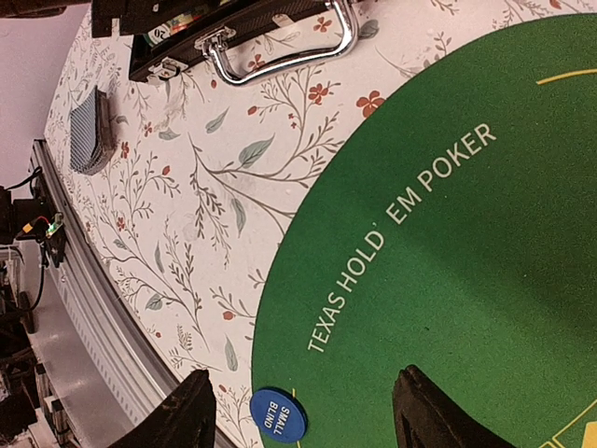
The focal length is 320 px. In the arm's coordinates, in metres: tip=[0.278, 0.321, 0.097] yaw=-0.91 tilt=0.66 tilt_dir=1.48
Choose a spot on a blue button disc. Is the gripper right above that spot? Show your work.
Blue button disc: at (276, 413)
Spot straight below the gripper: (379, 313)
Gap right in the image ≈ -0.070 m
Gap up in the image ≈ -0.086 m
Image right, in the arm's axes = (cos(yaw), sin(yaw)) = (cos(-0.91), sin(-0.91)) = (0.614, -0.790)
Image up, in the arm's axes = (-sin(yaw), cos(yaw)) = (0.790, 0.614)
Move = gap right × image right + gap up × image up = -0.070 × (0.614, -0.790) + (-0.086) × (0.790, 0.614) = (-0.111, 0.002) m
Goal = tip + move = (0.278, 0.321) + (-0.111, 0.002) = (0.167, 0.323) m
Length of the move = √((-0.111)² + 0.002²) = 0.111 m
Lined up (within 0.02 m)? 0.111 ≥ 0.02, so no
